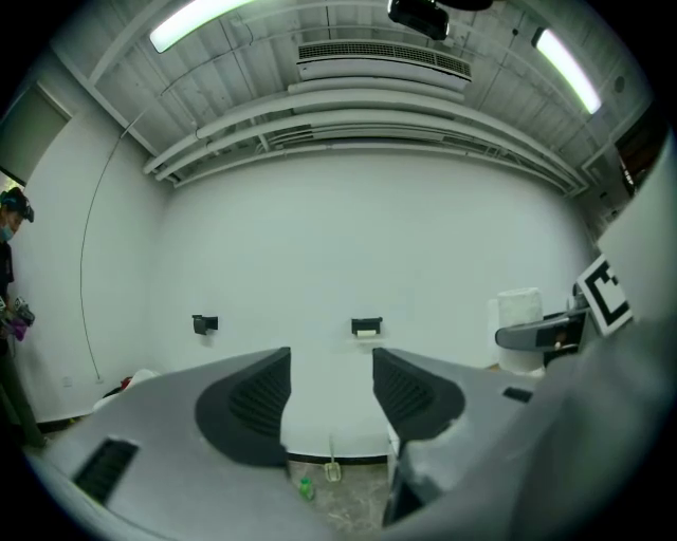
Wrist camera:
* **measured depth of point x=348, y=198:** 112.4 cm
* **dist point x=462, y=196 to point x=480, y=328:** 108.0 cm
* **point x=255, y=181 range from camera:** 121.9 cm
